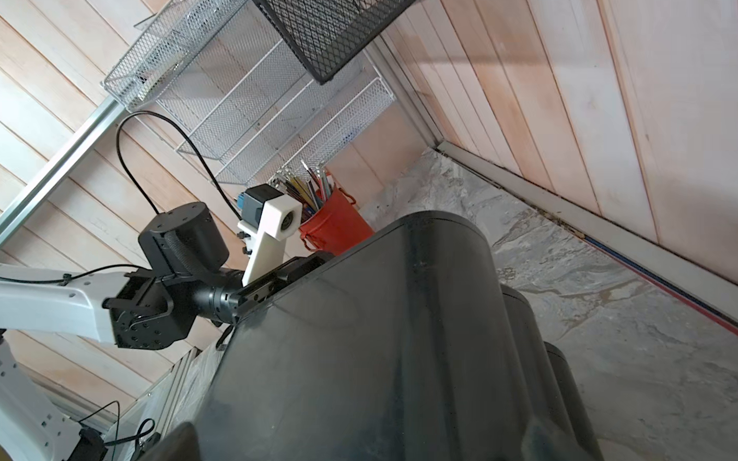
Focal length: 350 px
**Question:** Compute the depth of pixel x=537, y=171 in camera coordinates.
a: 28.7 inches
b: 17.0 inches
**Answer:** b

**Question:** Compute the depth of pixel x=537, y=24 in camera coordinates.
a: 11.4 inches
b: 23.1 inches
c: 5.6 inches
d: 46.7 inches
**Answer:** a

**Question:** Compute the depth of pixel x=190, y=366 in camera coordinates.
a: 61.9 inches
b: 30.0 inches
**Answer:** b

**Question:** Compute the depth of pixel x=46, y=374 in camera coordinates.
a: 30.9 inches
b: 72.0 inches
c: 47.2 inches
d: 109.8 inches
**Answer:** a

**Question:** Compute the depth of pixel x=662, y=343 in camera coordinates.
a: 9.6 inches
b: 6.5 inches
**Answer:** a

